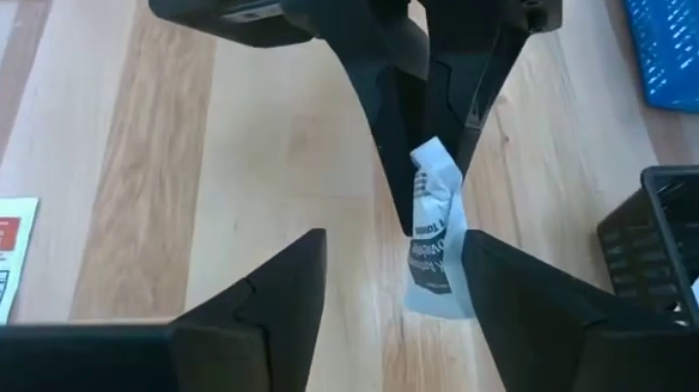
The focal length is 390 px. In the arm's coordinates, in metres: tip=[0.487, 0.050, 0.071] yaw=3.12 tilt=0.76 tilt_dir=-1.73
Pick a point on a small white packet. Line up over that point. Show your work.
Small white packet: at (437, 249)
Spot straight below the gripper: (359, 281)
Error right in the image: about 0.012 m
Error up in the image: about -0.001 m
Image right, in the arm's axes = (cos(yaw), sin(yaw)) = (cos(3.12), sin(3.12)) = (-1.000, 0.022)
Image up, in the arm's axes = (-sin(yaw), cos(yaw)) = (-0.022, -1.000)
Move = error right * image right + error up * image up = 0.012 * (-1.000, 0.022) + (-0.001) * (-0.022, -1.000) = (-0.012, 0.001) m
Goal = tip + move = (0.487, 0.050) + (-0.012, 0.001) = (0.475, 0.051) m
Length of the move = sqrt((-0.012)^2 + 0.001^2) = 0.012 m
Already lined up (within 0.02 m)? 0.012 < 0.02, so yes
